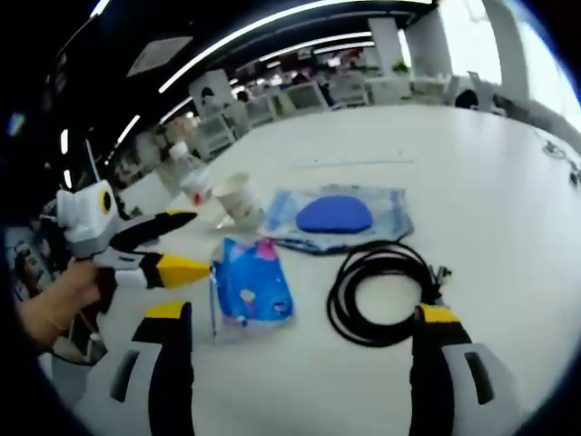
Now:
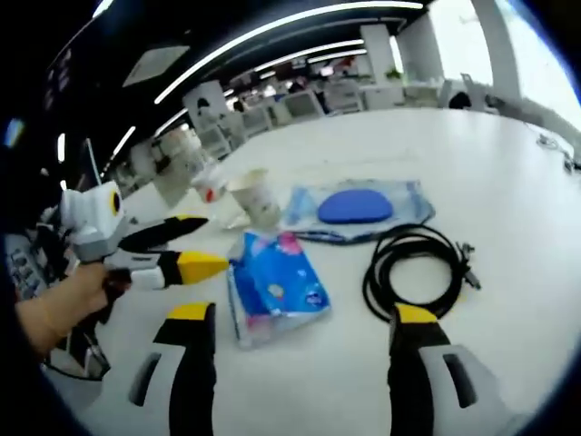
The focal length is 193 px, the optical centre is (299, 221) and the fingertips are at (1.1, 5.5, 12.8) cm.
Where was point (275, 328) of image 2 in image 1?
[245, 330]
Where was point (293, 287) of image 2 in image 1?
[264, 293]
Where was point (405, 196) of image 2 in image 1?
[386, 207]
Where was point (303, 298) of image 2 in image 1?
[271, 305]
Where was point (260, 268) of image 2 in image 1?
[236, 273]
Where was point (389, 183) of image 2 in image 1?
[374, 190]
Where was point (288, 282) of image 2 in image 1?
[260, 288]
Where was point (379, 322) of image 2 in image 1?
[338, 336]
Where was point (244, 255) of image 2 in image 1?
[223, 259]
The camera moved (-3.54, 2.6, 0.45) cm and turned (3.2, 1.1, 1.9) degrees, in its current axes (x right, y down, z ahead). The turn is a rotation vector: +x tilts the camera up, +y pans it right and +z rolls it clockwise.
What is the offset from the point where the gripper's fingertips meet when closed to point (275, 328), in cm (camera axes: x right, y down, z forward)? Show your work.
Match in image 1: (245, 330)
Lens distortion: too large to triangulate
Depth by eye: about 17.1 cm
Right of the camera: about -2.4 cm
Down from the camera: about 10.7 cm
From the fingertips = (right, down, depth) - fingertips = (-2.4, 10.7, 17.1) - (1.1, 5.5, 12.8) = (-3.5, 5.2, 4.3) cm
Between the fingers? no
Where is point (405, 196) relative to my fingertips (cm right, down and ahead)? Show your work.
Match in image 1: (386, 207)
Lens distortion: too large to triangulate
Depth by eye: about 24.7 cm
Right of the camera: about 15.2 cm
Down from the camera: about -3.6 cm
From the fingertips = (right, down, depth) - fingertips = (15.2, -3.6, 24.7) - (1.1, 5.5, 12.8) = (14.1, -9.1, 11.9) cm
Between the fingers? no
